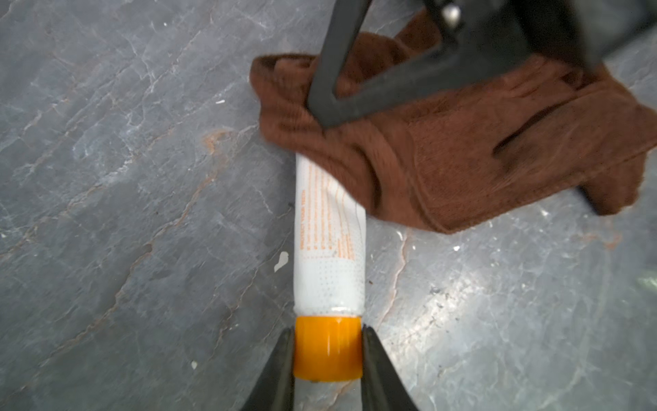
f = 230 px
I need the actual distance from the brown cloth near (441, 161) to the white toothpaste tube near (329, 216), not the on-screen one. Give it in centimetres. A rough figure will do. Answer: 9cm.
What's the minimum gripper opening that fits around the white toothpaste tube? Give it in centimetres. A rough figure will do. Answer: 3cm.
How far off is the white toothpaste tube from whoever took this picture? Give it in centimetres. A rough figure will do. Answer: 10cm.
